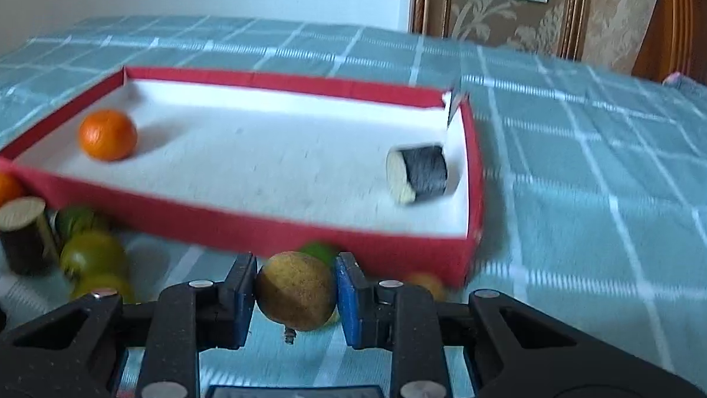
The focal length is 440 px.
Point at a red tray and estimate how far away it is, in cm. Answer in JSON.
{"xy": [240, 228], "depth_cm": 22.1}
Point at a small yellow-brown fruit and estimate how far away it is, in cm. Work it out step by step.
Pixel: (296, 290)
Opposite edges: (296, 330), (297, 250)
Size in the image = √((297 - 296)² + (330 - 250)²) = 80 px
True size ≈ 2.5 cm
Distance from the camera = focal length × true size / size in the image = 440 × 2.5 / 80 = 13.8 cm
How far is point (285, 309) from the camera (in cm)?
12.5
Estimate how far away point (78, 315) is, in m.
0.077
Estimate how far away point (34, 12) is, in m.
0.940
